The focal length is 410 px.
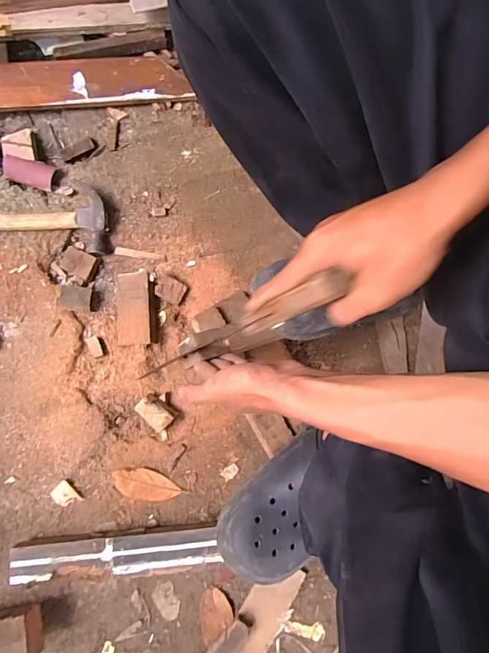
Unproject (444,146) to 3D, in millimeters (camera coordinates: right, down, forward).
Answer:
(144, -130, 291)

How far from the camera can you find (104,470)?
637mm

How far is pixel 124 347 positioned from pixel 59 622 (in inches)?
15.60

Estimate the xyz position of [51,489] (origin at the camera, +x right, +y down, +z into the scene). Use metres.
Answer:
(-0.291, 0.243, 0.622)

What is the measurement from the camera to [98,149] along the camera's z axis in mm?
724

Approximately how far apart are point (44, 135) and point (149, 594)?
0.783m

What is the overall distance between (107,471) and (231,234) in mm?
433

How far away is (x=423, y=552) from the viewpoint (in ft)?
0.962

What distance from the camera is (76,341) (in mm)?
662

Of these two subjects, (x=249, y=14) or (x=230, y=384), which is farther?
(x=230, y=384)

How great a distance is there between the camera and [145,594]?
0.614 m

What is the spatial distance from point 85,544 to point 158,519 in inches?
4.13

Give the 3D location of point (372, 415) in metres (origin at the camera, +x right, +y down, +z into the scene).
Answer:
(0.095, 0.065, 0.312)

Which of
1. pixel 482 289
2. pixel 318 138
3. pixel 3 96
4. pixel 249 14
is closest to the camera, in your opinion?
pixel 249 14

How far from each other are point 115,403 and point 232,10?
568 mm

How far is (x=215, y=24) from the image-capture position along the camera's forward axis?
0.774ft

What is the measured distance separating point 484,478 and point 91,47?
86.4cm

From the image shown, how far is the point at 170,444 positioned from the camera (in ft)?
2.146

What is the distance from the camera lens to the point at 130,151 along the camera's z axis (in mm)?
714

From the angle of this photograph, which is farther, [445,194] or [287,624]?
[287,624]

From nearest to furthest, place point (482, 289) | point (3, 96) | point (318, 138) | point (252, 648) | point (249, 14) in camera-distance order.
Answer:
point (249, 14)
point (318, 138)
point (482, 289)
point (252, 648)
point (3, 96)

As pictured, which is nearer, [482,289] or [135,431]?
[482,289]

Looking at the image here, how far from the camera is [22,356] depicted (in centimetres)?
65.3
